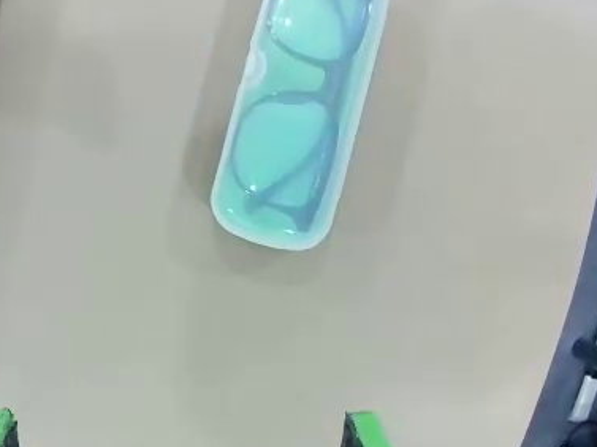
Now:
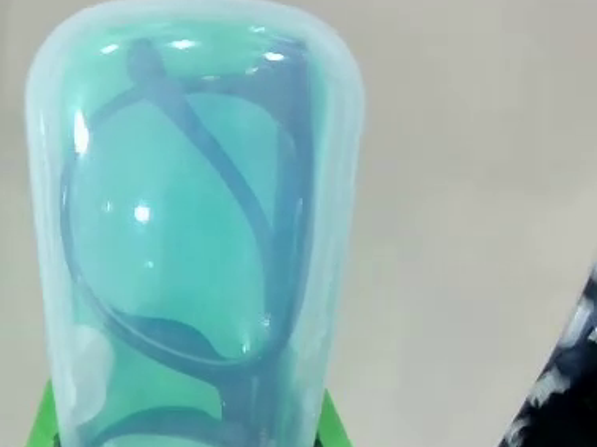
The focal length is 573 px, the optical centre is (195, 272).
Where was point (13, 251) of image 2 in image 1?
[48, 187]
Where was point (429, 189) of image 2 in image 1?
[429, 129]
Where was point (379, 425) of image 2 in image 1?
[411, 385]
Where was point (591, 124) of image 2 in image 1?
[563, 74]
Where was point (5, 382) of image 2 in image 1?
[28, 335]
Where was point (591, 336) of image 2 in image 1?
out of view
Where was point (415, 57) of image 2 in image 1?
[401, 14]
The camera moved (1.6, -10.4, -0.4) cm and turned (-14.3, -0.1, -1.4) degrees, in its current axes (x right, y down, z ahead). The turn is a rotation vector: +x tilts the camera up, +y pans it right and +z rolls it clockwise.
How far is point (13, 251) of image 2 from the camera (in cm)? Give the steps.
Match in image 1: (48, 187)
Lens distortion: too large to triangulate
Depth: about 27.0 cm
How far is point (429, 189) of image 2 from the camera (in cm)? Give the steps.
Match in image 1: (429, 129)
Lens distortion: too large to triangulate
Depth: about 26.8 cm
